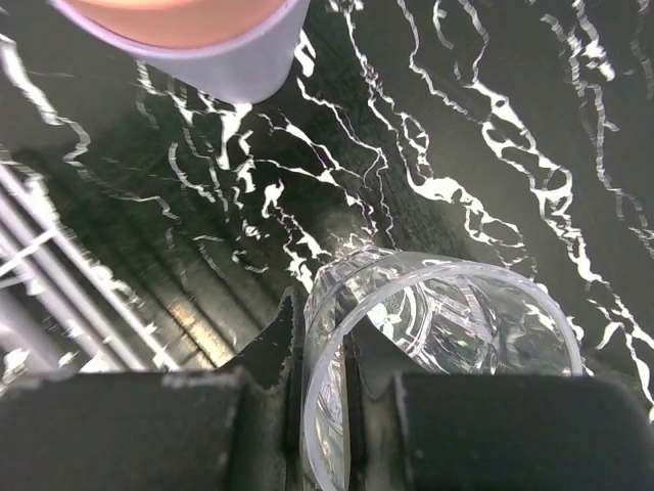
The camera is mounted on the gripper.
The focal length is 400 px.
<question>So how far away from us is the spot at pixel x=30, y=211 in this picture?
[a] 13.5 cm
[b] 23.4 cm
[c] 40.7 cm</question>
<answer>[b]</answer>
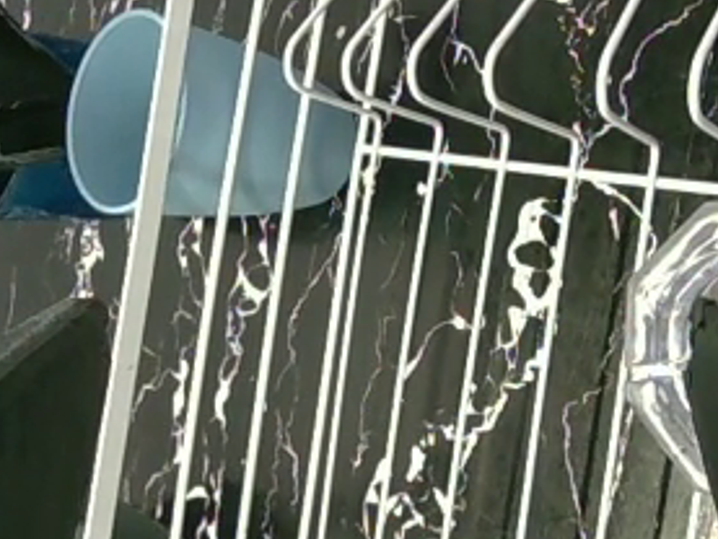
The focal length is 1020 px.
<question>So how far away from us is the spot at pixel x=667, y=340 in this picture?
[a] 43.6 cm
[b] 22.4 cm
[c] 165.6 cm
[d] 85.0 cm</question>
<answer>[b]</answer>
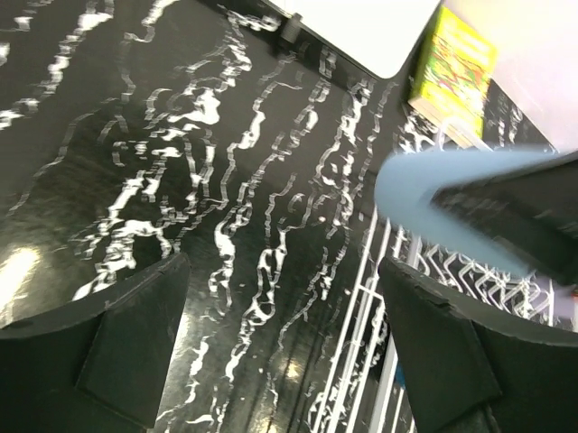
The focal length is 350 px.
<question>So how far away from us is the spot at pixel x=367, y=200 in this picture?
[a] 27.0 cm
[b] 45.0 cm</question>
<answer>[b]</answer>
